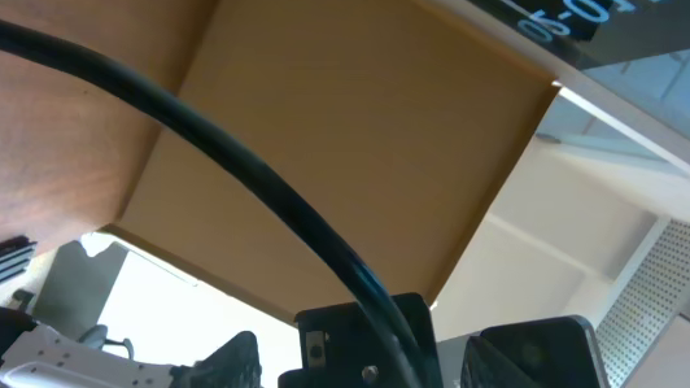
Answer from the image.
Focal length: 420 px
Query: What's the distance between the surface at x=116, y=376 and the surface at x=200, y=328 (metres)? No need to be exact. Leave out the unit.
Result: 2.4
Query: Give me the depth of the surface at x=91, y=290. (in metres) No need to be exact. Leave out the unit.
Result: 2.7
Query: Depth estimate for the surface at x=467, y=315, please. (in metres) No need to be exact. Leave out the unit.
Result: 2.5
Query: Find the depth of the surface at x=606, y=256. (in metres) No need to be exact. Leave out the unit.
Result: 2.2
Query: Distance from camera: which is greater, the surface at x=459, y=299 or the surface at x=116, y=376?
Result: surface at x=459, y=299
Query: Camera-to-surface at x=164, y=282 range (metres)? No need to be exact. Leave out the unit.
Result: 2.6
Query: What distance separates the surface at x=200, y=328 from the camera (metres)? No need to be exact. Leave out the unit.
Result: 2.7
